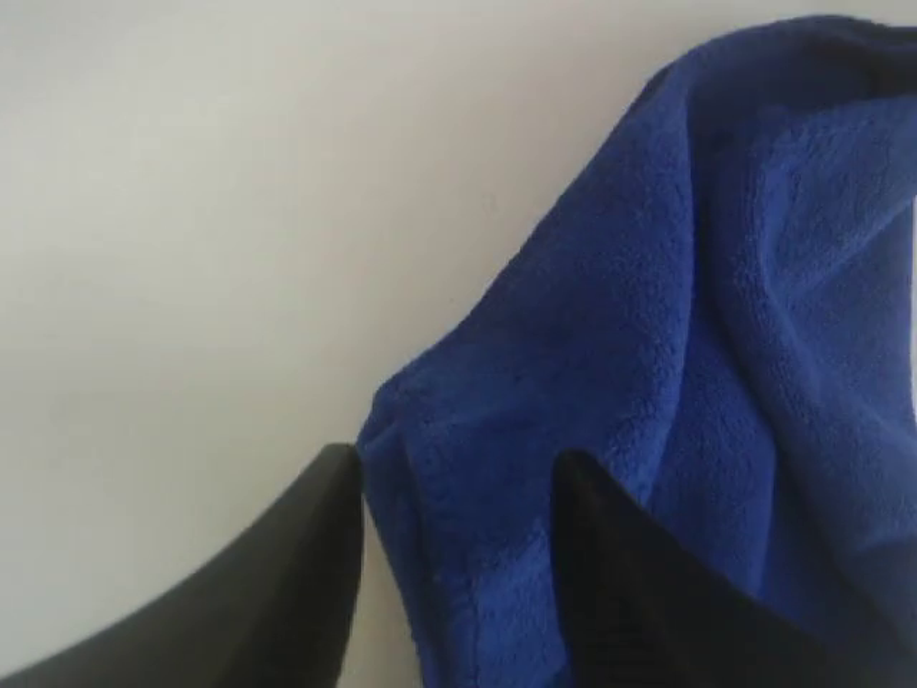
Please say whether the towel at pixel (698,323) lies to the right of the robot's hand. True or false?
true
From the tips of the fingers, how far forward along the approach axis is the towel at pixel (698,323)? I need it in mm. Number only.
57
